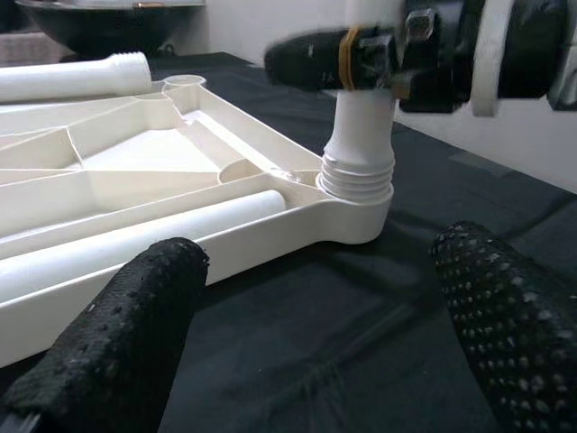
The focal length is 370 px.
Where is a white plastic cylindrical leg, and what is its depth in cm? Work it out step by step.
Position in the image: (123, 74)
Edges: (73, 62), (76, 96)
Apparent size = √((76 - 73)² + (96 - 62)²) = 34 px
True size ≈ 3.9 cm
Distance from the camera = focal length × true size / apparent size = 370 × 3.9 / 34 = 42.4 cm
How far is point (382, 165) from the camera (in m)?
0.249
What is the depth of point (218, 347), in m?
0.197
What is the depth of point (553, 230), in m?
0.313
